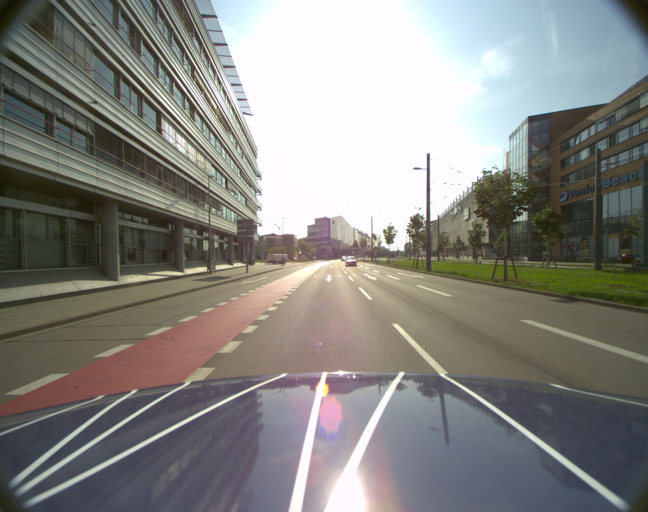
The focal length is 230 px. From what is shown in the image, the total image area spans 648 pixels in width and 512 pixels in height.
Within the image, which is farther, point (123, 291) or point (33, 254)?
point (123, 291)

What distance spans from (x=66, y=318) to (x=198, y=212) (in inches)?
539

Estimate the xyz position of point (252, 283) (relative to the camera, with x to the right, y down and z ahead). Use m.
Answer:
(-4.93, 1.70, 15.33)

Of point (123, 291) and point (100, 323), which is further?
point (123, 291)

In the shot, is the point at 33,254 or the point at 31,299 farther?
the point at 33,254

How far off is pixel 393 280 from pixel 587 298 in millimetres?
8059

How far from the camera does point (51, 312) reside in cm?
702

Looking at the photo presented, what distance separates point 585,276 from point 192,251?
29.6m

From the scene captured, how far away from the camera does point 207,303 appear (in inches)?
350

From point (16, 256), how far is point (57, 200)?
269cm

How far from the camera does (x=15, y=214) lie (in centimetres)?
801

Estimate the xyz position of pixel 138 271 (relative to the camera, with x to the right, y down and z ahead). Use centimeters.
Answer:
(-1086, 77, 1320)

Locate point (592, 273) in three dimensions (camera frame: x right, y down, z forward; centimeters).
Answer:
(2015, 109, 1713)

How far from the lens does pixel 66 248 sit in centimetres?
967

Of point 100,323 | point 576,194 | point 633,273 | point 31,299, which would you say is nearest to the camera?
point 100,323

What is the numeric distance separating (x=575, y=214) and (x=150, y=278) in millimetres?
64208

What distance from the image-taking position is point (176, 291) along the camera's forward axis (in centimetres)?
1134

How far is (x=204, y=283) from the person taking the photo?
14705 millimetres

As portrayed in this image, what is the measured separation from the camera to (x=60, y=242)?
957 centimetres

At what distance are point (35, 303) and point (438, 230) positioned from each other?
171ft

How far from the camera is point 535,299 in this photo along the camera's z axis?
295 inches

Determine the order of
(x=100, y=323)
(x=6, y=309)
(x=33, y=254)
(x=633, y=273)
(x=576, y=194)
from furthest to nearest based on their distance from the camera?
(x=576, y=194)
(x=633, y=273)
(x=33, y=254)
(x=6, y=309)
(x=100, y=323)

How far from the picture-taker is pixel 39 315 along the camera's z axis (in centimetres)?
672
